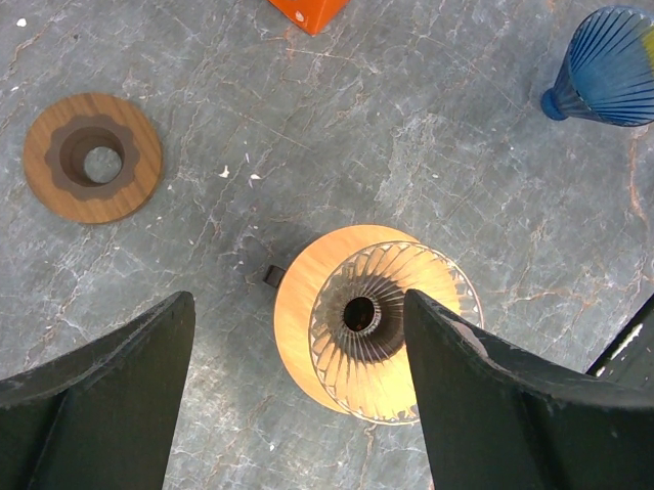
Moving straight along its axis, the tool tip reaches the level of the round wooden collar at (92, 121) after 20.4 cm.
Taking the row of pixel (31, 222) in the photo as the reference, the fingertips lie below it.
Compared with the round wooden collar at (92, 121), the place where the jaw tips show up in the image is lower.
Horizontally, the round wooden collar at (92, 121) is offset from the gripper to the left.
